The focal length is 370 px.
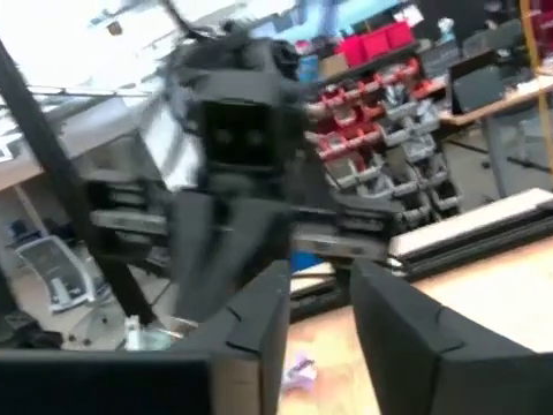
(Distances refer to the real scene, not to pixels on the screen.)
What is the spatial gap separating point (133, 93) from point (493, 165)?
380.5cm

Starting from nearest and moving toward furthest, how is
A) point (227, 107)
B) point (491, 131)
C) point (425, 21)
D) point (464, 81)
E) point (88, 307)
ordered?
point (227, 107) < point (464, 81) < point (491, 131) < point (88, 307) < point (425, 21)

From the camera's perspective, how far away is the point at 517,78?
6.856ft

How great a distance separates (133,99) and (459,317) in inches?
188.91

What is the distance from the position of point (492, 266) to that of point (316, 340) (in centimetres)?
28.1

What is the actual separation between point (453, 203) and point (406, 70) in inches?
31.90

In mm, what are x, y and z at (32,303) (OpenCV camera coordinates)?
(-2350, 928, 3590)

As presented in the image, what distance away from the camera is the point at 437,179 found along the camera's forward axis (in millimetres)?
2138

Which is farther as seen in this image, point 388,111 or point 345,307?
point 388,111

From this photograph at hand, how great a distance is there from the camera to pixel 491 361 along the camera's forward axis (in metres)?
0.045

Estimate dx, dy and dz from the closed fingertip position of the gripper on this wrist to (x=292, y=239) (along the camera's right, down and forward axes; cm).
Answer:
(-0.4, -0.2, 8.7)

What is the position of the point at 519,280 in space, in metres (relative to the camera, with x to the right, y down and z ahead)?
(0.323, 0.097, 0.485)

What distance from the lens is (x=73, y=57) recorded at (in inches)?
155.51

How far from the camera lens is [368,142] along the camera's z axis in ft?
7.056

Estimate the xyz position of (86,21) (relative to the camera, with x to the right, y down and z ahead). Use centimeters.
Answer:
(-188.3, -185.1, 370.3)

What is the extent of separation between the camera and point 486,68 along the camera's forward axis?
6.220ft

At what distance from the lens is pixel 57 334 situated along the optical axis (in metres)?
0.730

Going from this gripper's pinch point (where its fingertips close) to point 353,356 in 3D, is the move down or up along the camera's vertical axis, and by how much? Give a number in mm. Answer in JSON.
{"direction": "down", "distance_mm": 177}

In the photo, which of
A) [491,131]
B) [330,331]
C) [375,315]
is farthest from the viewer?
[491,131]

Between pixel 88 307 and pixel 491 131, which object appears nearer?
pixel 491 131

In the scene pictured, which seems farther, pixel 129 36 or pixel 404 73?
pixel 129 36

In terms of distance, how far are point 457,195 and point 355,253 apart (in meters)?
2.209

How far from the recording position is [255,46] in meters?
0.259

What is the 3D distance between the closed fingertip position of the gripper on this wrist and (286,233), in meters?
0.082

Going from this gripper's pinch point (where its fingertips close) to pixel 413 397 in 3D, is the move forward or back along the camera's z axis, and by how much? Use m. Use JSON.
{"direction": "back", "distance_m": 0.043}

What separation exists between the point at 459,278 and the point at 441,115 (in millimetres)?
1785

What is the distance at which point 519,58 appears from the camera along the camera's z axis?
2.310 metres
